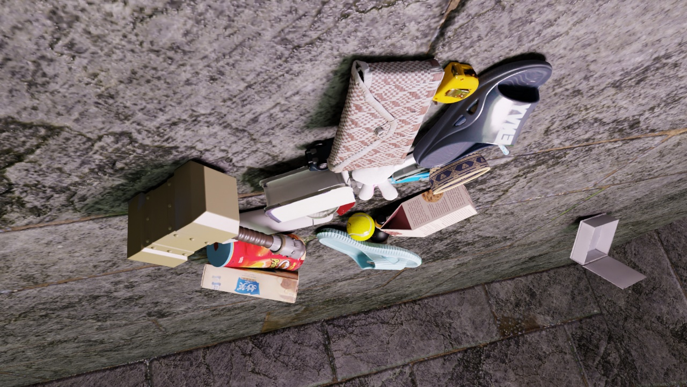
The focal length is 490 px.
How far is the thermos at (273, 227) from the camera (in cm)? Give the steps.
Edges: (239, 219), (331, 219)
True span across the line of sight ~ 18.2 cm
Span in the image = 331 - 239 = 92 px
Distance = focal length * true span / span in the image = 490 * 18.2 / 92 = 96.9 cm
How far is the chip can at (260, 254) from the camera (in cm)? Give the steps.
Edges: (206, 252), (305, 257)
True span across the line of sight ~ 21.7 cm
Span in the image = sqrt((305 - 206)**2 + (257 - 252)**2) = 99 px
Distance = focal length * true span / span in the image = 490 * 21.7 / 99 = 107.4 cm
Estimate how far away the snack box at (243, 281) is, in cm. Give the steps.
Edges: (201, 279), (298, 287)
True span across the line of sight ~ 22.2 cm
Span in the image = sqrt((298 - 201)**2 + (287 - 279)**2) = 97 px
Distance = focal length * true span / span in the image = 490 * 22.2 / 97 = 112.1 cm
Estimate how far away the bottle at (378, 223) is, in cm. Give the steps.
Edges: (384, 214), (377, 243)
True span across the line of sight ~ 7.3 cm
Span in the image = sqrt((384 - 377)**2 + (243 - 214)**2) = 30 px
Distance = focal length * true span / span in the image = 490 * 7.3 / 30 = 119.2 cm
